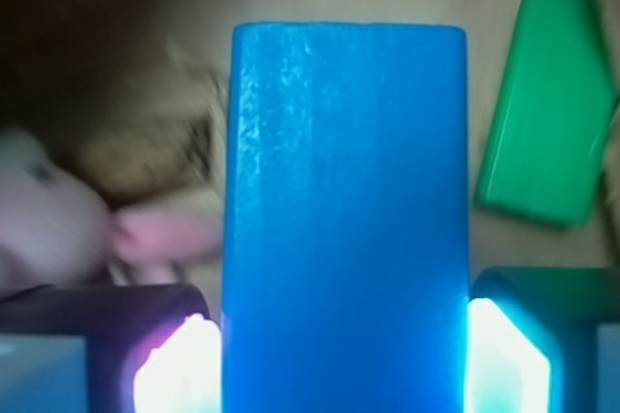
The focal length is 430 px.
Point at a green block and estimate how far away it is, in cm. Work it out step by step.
Pixel: (548, 110)
Opposite edges: (500, 94), (611, 120)
Apparent size = sqrt((611 - 500)^2 + (120 - 94)^2) = 114 px
Actual size: about 2.8 cm
Distance from the camera = focal length * actual size / apparent size = 430 * 2.8 / 114 = 10.6 cm
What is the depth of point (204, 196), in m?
0.134
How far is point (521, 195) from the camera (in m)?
0.111
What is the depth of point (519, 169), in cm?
11.2
